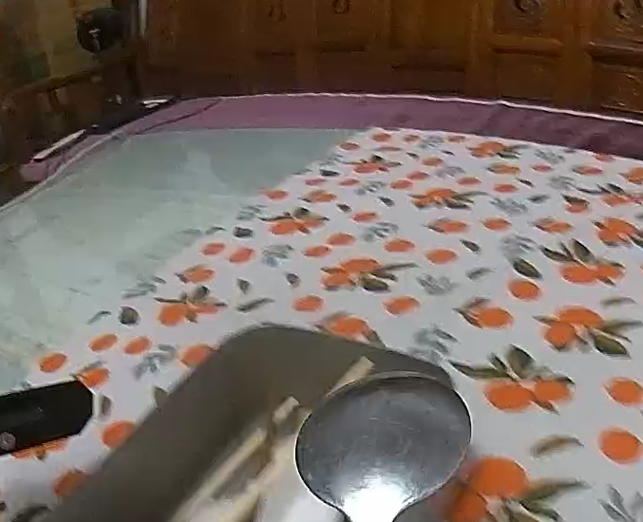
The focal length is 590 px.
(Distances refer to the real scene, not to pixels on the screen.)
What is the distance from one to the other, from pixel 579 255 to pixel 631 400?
0.154 meters

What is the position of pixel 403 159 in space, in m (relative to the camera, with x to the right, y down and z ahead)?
(0.084, -0.110, 0.616)

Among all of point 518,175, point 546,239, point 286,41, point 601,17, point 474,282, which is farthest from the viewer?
point 286,41

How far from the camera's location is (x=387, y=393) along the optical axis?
0.492 feet

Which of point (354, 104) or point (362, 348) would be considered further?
point (354, 104)

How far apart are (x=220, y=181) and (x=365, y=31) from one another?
0.926 m

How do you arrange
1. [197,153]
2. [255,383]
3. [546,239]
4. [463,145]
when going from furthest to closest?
[197,153] → [463,145] → [546,239] → [255,383]

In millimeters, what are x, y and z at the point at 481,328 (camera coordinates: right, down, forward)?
(95, 39, 338)

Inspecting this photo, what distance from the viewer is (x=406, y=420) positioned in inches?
5.53

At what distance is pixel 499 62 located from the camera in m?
1.225

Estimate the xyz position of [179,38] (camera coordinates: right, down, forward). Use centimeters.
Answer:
(-47.1, -76.2, 182.0)

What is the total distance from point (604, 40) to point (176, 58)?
4.326 ft

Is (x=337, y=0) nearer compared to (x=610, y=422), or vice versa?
(x=610, y=422)

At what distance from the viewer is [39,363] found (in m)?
0.402

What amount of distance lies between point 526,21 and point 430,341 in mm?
1087

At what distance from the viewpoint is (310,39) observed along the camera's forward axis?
1.525 metres

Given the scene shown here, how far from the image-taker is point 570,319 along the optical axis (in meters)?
0.334

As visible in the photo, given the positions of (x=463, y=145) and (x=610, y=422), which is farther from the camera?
(x=463, y=145)

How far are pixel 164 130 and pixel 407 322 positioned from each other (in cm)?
128.5

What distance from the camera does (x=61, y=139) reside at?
67.10 inches

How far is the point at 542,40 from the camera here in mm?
1156

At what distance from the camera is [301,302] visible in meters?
0.399

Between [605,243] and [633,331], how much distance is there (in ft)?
0.372
